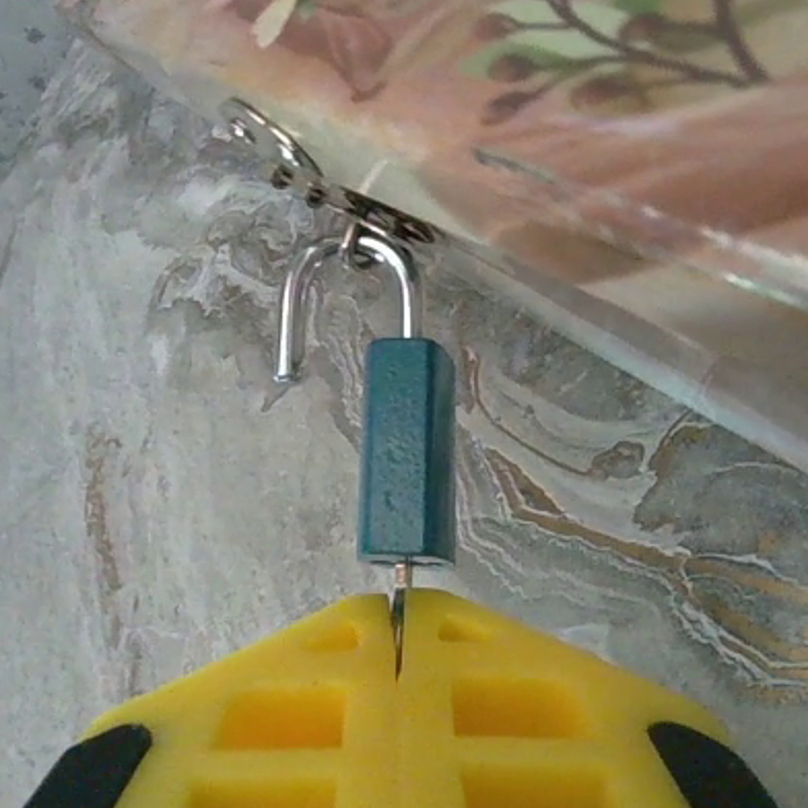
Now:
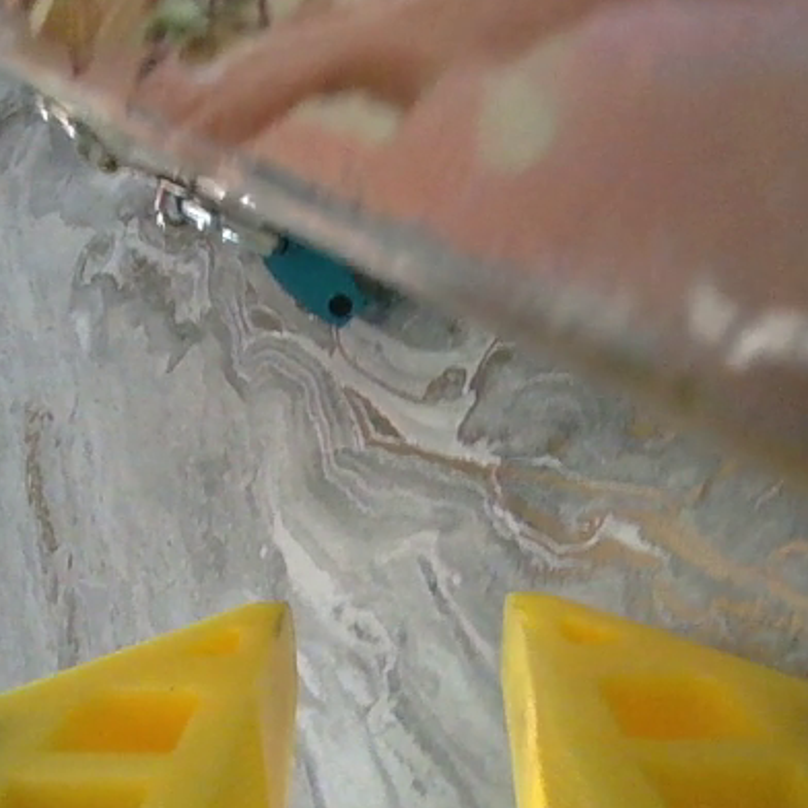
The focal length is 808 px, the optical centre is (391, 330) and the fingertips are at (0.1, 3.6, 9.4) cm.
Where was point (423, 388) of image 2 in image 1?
[588, 461]
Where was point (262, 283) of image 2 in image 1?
[382, 326]
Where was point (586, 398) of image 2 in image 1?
[803, 494]
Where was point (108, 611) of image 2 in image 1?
[181, 664]
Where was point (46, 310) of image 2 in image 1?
[117, 330]
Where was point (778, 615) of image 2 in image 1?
out of view
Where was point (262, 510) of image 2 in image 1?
[379, 574]
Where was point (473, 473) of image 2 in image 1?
[654, 563]
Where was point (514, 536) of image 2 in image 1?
[711, 642]
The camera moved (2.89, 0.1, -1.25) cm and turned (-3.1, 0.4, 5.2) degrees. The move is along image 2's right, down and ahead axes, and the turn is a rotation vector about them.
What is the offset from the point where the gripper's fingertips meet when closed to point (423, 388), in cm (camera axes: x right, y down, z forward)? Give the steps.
Match in image 1: (588, 461)
Lens distortion: small
With the camera's turn undone = (588, 461) rotated by (3.1, -0.4, -5.2) degrees = (590, 398)
Disparity in x = 590 - 423 = 167 px
Pixels from centre = 590 - 391 = 199 px
Depth = (focal length * move right - pixels from centre * move ahead) / disparity = (808 * 2.89 - 199 * (-1.25)) / 167 = (2335.12 - (-248.75)) / 167 = 2583.87 / 167 = 15.5 cm
Right of the camera = (x - centre x) * depth / focal length = (423 - 391) * 15.5 / 808 = 0.6 cm
Down from the camera = (y - centre y) * depth / focal length = (388 - 330) * 15.5 / 808 = 1.1 cm
From the fingertips = (right, down, depth) - fingertips = (0.6, 1.1, 15.5) - (0.1, 3.6, 9.4) = (0.5, -2.5, 6.1) cm
If I closed now, would that point be between the fingertips? no
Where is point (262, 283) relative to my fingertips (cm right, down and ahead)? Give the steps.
Match in image 1: (382, 326)
Lens distortion: small
With the camera's turn undone = (382, 326) rotated by (3.1, -0.4, -5.2) degrees = (374, 283)
Disparity in x = 374 - 262 = 112 px
Pixels from centre = 374 - 391 = -17 px
Depth = (focal length * move right - pixels from centre * move ahead) / disparity = (808 * 2.89 - (-17) * (-1.25)) / 112 = (2335.12 - 21.25) / 112 = 2313.87 / 112 = 20.7 cm
Right of the camera = (x - centre x) * depth / focal length = (262 - 391) * 20.7 / 808 = -3.3 cm
Down from the camera = (y - centre y) * depth / focal length = (283 - 330) * 20.7 / 808 = -1.2 cm
From the fingertips = (right, down, depth) - fingertips = (-3.3, -1.2, 20.7) - (0.1, 3.6, 9.4) = (-3.4, -4.8, 11.3) cm
If I closed now, would that point be between the fingertips? no
